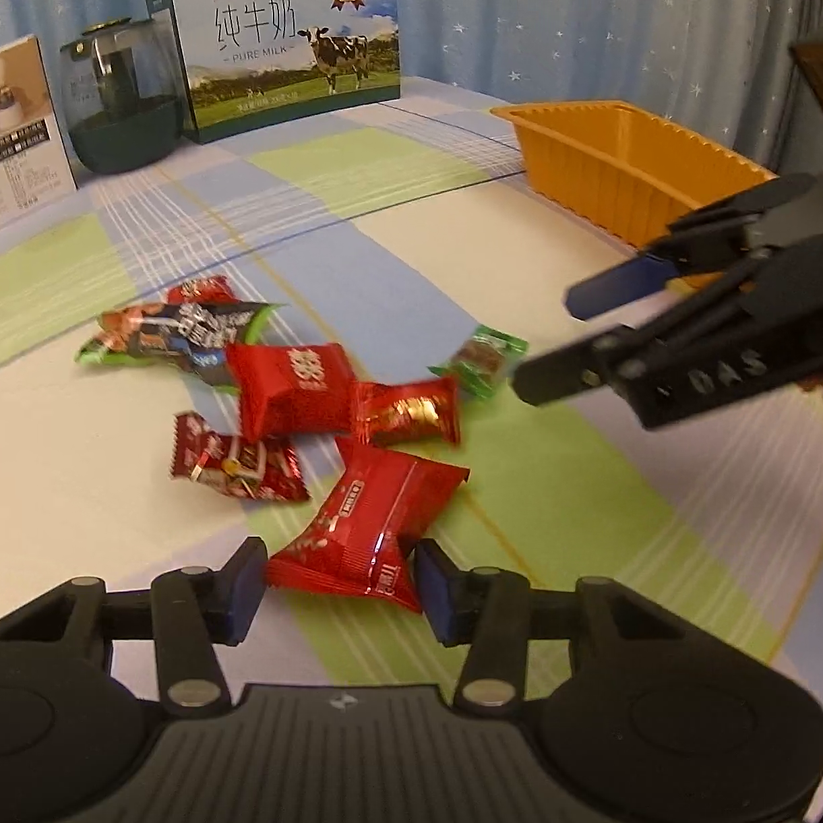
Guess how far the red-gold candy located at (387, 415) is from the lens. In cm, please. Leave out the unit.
19.4
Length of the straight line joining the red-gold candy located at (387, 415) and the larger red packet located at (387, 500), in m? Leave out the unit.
0.048
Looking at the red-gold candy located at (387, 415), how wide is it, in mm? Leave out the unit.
22
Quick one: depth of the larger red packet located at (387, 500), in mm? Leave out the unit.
156
